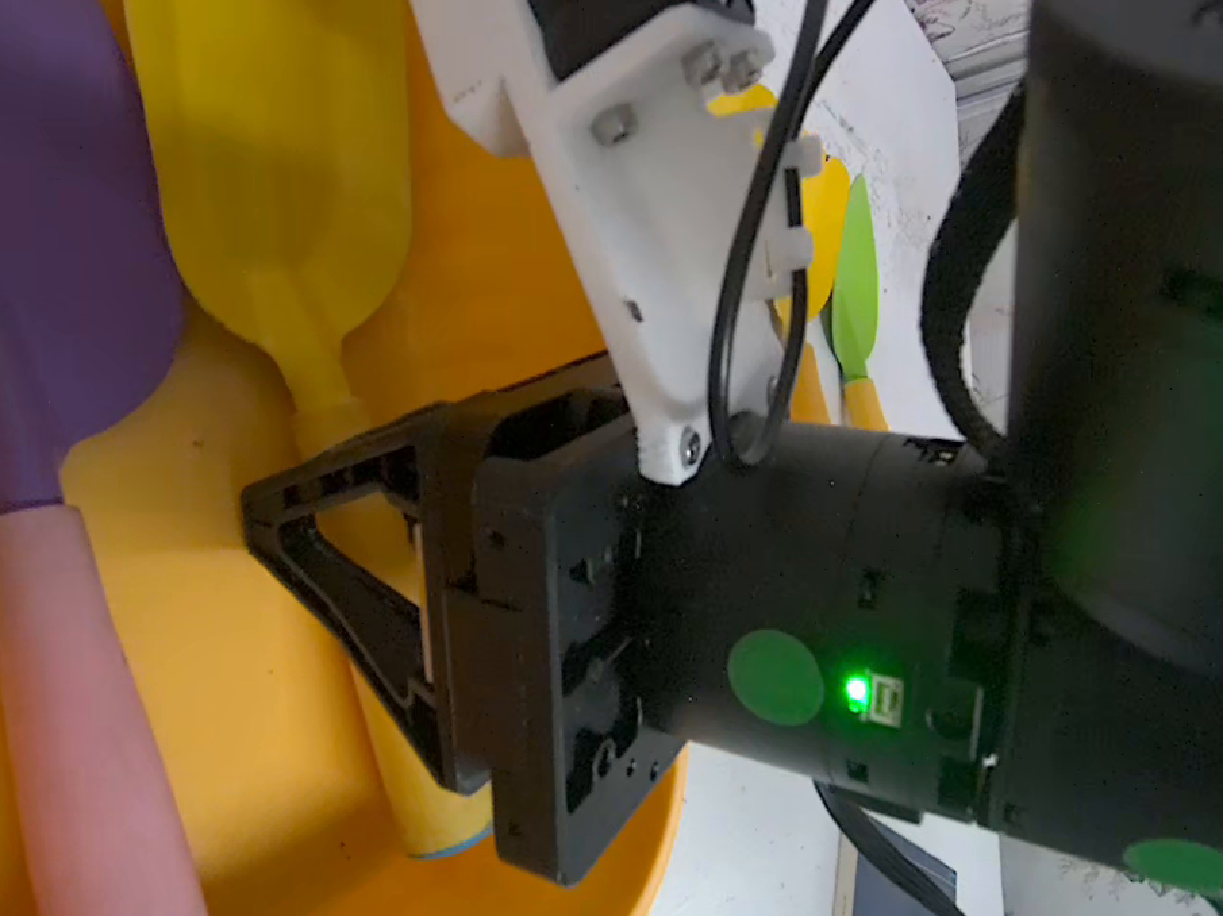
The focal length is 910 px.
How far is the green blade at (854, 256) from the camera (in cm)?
52.4
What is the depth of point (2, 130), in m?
0.166
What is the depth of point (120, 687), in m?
0.166
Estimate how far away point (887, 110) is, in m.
0.644
